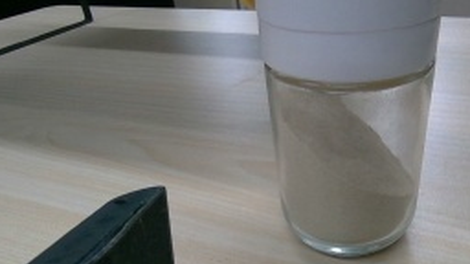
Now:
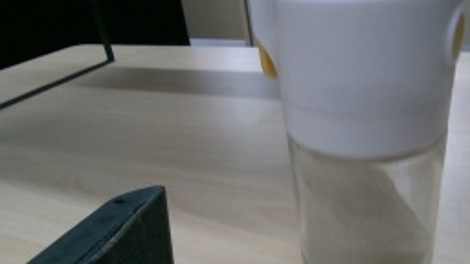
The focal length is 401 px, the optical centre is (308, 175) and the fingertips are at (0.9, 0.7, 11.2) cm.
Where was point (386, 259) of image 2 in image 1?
[368, 201]
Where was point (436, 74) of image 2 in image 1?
out of view
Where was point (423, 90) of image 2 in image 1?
[410, 5]
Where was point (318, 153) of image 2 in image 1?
[297, 80]
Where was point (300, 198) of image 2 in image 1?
[278, 137]
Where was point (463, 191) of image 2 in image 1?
[449, 147]
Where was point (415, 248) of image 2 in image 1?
[399, 191]
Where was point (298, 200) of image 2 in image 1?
[276, 140]
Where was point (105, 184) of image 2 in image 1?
[79, 139]
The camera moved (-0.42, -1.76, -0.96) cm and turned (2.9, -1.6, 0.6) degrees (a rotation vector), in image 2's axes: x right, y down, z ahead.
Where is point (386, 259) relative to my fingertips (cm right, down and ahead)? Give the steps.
In image 1: (368, 201)
Lens distortion: small
With the camera's turn undone = (368, 201) rotated by (-2.9, 1.6, -0.6) degrees = (380, 221)
Disparity in y = 221 - 259 = -38 px
Pixels from centre = 221 - 175 = 46 px
Depth = (focal length * move down - pixels from centre * move ahead) / disparity = (401 * (-1.76) - 46 * (-0.96)) / (-38) = (-705.76 - (-44.16)) / (-38) = -661.6 / (-38) = 17.4 cm
Right of the camera = (x - centre x) * depth / focal length = (386 - 308) * 17.4 / 401 = 3.4 cm
Down from the camera = (y - centre y) * depth / focal length = (259 - 175) * 17.4 / 401 = 3.6 cm
Offset = (right, down, depth) - fingertips = (3.4, 3.6, 17.4) - (0.9, 0.7, 11.2) = (2.5, 2.9, 6.2) cm
Between the fingers? no
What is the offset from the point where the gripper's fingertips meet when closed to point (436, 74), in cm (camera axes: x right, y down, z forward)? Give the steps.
In image 1: out of view, so can't triangulate
Depth by eye ≈ 13.3 cm
Right of the camera = (x - centre x) * depth / focal length = (436 - 308) * 13.3 / 401 = 4.2 cm
Down from the camera = (y - centre y) * depth / focal length = (74 - 175) * 13.3 / 401 = -3.3 cm
Offset = (right, down, depth) - fingertips = (4.2, -3.3, 13.3) - (0.9, 0.7, 11.2) = (3.3, -4.0, 2.1) cm
Between the fingers? no
